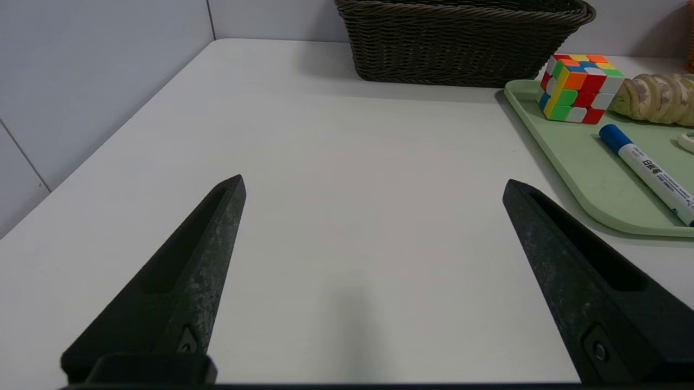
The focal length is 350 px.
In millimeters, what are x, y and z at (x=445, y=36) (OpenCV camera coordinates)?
(115, -186, 401)

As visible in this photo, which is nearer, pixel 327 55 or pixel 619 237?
pixel 619 237

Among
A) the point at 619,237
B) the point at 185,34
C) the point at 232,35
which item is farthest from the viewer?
the point at 232,35

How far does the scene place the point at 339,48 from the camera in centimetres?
56.5

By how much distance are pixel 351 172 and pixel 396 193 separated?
0.153ft

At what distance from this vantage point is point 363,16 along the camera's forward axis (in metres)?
0.38

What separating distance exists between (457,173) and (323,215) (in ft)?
0.43

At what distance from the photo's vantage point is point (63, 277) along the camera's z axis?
8.63 inches

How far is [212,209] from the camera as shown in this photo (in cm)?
10.2

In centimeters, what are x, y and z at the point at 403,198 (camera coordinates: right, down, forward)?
(4.6, 0.1, 28.4)

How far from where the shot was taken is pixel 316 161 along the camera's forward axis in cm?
32.2

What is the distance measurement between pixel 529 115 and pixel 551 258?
0.35m

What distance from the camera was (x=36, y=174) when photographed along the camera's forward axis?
0.887 ft

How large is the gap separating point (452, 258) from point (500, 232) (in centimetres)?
4.8

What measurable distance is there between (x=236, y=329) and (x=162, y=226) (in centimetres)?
10.8

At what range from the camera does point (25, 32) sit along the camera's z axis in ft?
0.83

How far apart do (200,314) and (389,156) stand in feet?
0.88

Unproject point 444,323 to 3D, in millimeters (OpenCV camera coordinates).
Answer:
(57, 73, 202)

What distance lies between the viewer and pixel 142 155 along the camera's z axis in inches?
12.71

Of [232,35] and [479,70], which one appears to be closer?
[479,70]

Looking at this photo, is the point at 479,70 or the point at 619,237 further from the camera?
the point at 479,70

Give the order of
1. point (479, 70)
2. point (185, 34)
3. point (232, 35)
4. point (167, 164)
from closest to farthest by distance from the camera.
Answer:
point (167, 164) < point (479, 70) < point (185, 34) < point (232, 35)

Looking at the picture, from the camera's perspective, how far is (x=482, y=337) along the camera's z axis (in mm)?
196
